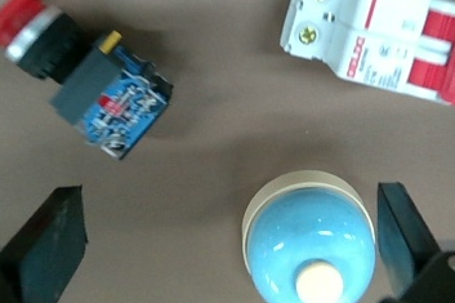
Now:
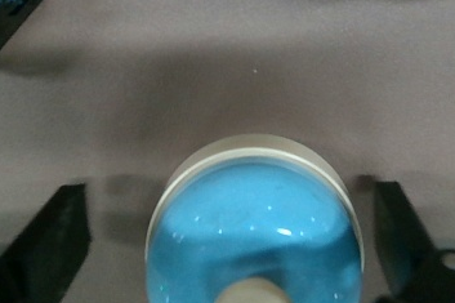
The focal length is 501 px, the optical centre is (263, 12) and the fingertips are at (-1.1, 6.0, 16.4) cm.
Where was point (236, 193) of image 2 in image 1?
[300, 210]
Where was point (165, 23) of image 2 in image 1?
[250, 104]
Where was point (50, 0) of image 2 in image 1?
[175, 91]
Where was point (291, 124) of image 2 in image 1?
[329, 162]
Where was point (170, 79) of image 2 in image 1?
[253, 137]
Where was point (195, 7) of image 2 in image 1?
[268, 93]
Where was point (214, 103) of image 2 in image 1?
[281, 151]
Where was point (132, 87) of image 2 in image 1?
[228, 142]
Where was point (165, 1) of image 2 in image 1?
[249, 90]
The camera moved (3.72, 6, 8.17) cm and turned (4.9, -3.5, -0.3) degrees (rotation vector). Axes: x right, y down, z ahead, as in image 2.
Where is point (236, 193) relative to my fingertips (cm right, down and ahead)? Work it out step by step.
In image 1: (300, 210)
Lens distortion: small
Without the rotation = (300, 210) rotated by (-4.9, 3.5, 0.3) degrees = (332, 263)
Disparity in x = 332 - 236 = 96 px
Pixels from centre = 332 - 263 = 69 px
Depth = (focal length * move right - pixels from centre * move ahead) / disparity = (501 * 3.72 - 69 * 8.17) / 96 = (1863.72 - 563.73) / 96 = 1299.99 / 96 = 13.5 cm
Right of the camera = (x - centre x) * depth / focal length = (236 - 263) * 13.5 / 501 = -0.7 cm
Down from the camera = (y - centre y) * depth / focal length = (193 - 12) * 13.5 / 501 = 4.9 cm
From the fingertips = (right, down, depth) - fingertips = (-0.7, 4.9, 13.5) - (-1.1, 6.0, 16.4) = (0.4, -1.1, -2.9) cm
Would closing now pinch that exact spot? maybe
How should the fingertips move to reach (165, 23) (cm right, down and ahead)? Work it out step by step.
In image 1: (250, 104)
Lens distortion: small
Without the rotation = (250, 104) rotated by (-4.9, 3.5, 0.3) degrees = (280, 149)
Disparity in y = 149 - 23 = 126 px
Pixels from centre = 149 - 12 = 137 px
Depth = (focal length * move down - pixels from centre * move ahead) / disparity = (501 * 6 - 137 * 8.17) / 126 = (3006 - 1119.29) / 126 = 1886.71 / 126 = 15.0 cm
Right of the camera = (x - centre x) * depth / focal length = (165 - 263) * 15.0 / 501 = -2.9 cm
Down from the camera = (y - centre y) * depth / focal length = (23 - 12) * 15.0 / 501 = 0.3 cm
From the fingertips = (right, down, depth) - fingertips = (-2.9, 0.3, 15.0) - (-1.1, 6.0, 16.4) = (-1.8, -5.7, -1.4) cm
Would closing now pinch that exact spot? no
